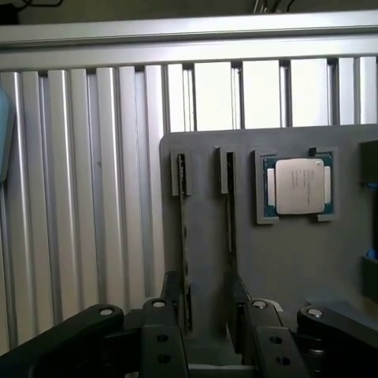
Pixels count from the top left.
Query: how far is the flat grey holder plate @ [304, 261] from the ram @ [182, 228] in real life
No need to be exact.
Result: approx 10 centimeters
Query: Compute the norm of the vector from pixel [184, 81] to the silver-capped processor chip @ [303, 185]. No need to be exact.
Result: The distance is about 13 centimeters.
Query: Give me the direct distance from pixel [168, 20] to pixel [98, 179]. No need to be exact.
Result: Roughly 14 centimeters in a straight line.
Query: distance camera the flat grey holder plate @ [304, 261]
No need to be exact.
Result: I'd say 26 centimeters.
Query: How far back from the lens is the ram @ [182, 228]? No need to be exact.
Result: Close to 24 centimeters.
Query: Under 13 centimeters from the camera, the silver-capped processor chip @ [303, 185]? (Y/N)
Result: N
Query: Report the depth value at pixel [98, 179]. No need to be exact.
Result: 26 centimeters from the camera.
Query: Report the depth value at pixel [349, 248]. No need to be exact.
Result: It's 26 centimeters away.
